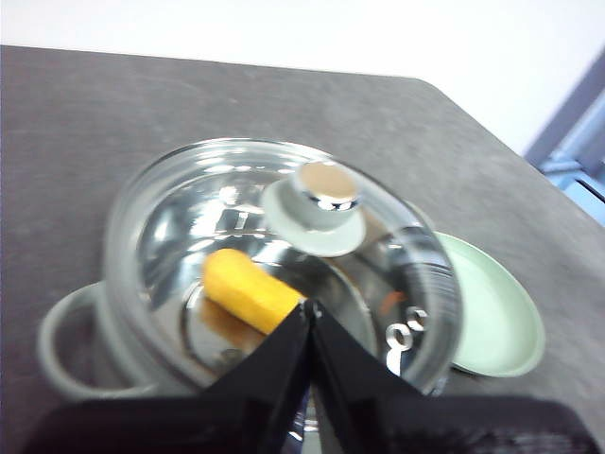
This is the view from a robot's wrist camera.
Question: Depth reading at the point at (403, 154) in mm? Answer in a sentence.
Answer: The point at (403, 154) appears at a camera distance of 742 millimetres.

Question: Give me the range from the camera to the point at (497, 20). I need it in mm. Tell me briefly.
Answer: The depth of the point at (497, 20) is 1027 millimetres.

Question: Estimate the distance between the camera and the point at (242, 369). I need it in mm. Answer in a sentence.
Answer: From the lens, the point at (242, 369) is about 89 millimetres away.

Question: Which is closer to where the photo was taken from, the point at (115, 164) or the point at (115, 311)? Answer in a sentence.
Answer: Of the point at (115, 164) and the point at (115, 311), the one in front from the camera's view is the point at (115, 311).

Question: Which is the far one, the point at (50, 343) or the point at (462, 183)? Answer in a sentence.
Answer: Looking at the point at (50, 343) and the point at (462, 183), the one further back is the point at (462, 183).

